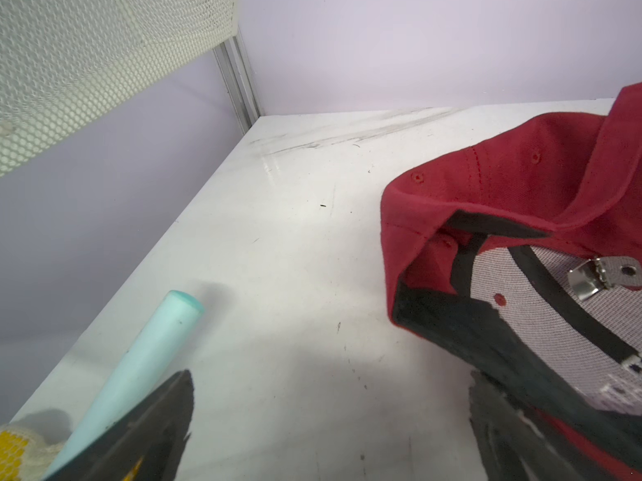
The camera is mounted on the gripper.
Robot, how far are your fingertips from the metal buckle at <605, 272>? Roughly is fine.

roughly 17 cm

